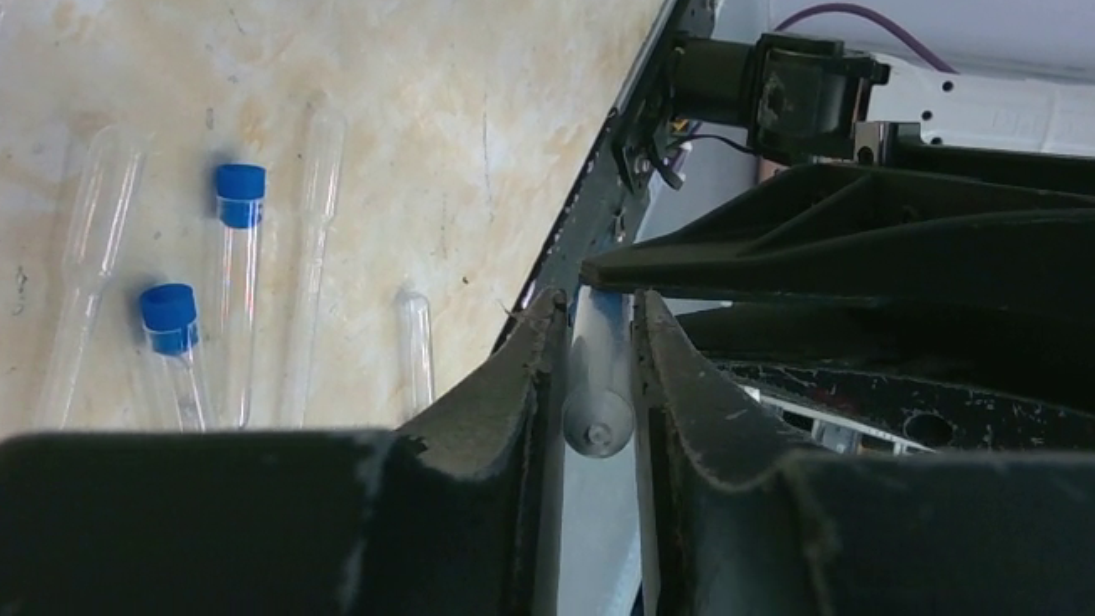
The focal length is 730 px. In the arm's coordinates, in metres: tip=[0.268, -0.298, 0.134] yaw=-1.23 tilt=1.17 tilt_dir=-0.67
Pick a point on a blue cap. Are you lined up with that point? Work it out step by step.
Blue cap: pixel (240, 180)
Going straight down, the gripper lands at: (600, 307)
Offset right in the picture: about 0.011 m, after correcting for the viewing angle (in raw pixels, the point is left of the landing spot)
Offset up in the picture: about 0.005 m
Picture right, in the arm's axes = (cos(yaw), sin(yaw)) = (cos(-1.23), sin(-1.23)) = (0.334, -0.942)
Picture up, in the arm's axes = (-sin(yaw), cos(yaw)) = (0.942, 0.334)
Move = offset right * picture right + offset up * picture up = 0.011 * (0.334, -0.942) + 0.005 * (0.942, 0.334) = (0.008, -0.009) m
New position = tip + move = (0.268, -0.298) + (0.008, -0.009) = (0.276, -0.307) m
Length of the move = sqrt(0.008^2 + (-0.009)^2) = 0.012 m
Lined up (within 0.02 m)? 0.012 < 0.02, so yes
